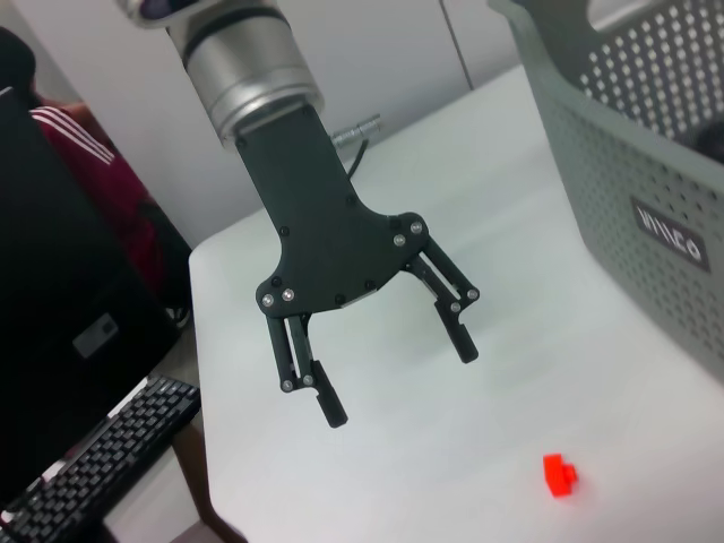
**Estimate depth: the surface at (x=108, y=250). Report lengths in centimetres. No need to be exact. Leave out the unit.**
74

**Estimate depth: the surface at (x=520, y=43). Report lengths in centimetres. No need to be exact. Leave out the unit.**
37

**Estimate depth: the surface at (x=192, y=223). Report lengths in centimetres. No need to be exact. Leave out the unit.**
81

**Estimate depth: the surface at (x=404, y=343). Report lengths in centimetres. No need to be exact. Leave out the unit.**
49

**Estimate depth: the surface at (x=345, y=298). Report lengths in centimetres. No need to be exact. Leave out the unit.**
34

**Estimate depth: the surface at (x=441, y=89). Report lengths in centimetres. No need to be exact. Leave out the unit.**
79

